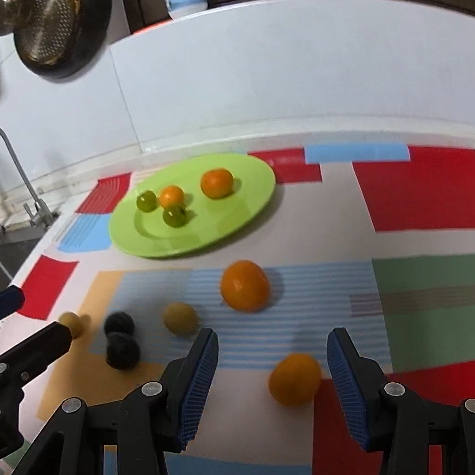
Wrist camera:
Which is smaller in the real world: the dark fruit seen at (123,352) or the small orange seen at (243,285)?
the dark fruit
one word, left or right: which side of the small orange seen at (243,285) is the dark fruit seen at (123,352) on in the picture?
left
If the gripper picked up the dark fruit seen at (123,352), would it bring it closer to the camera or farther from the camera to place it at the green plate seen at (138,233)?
farther
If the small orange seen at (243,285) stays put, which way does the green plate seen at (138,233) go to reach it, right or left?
right
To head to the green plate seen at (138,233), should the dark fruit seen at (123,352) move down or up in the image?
up
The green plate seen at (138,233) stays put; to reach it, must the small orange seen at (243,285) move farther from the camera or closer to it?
farther
